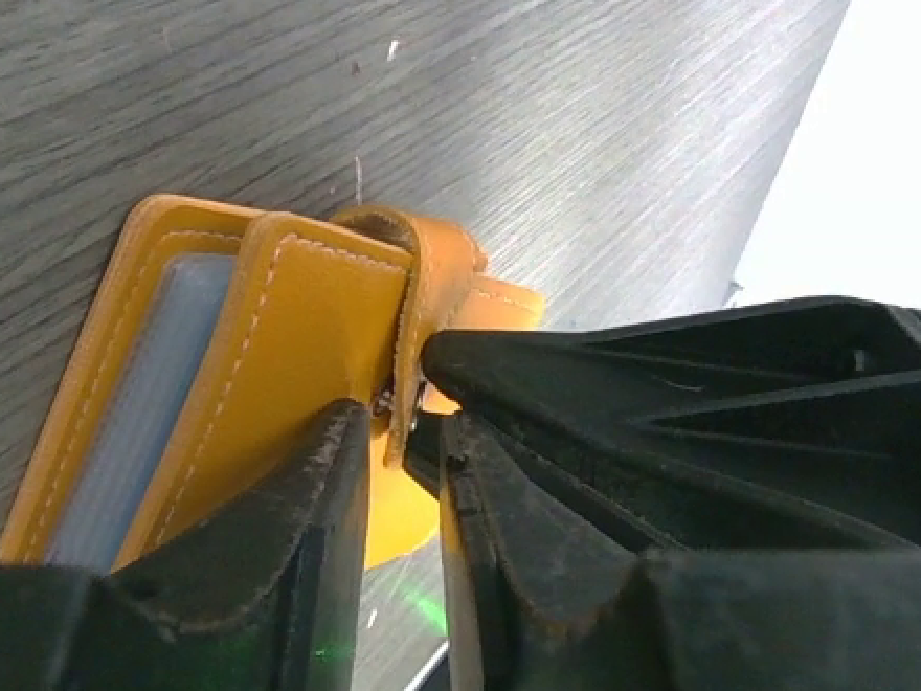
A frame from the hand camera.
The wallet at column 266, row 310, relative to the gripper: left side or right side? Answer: The wallet at column 266, row 310? left.
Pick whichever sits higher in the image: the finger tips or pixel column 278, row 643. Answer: In the image, the finger tips appear higher than pixel column 278, row 643.
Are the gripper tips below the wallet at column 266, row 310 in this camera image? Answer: Yes.
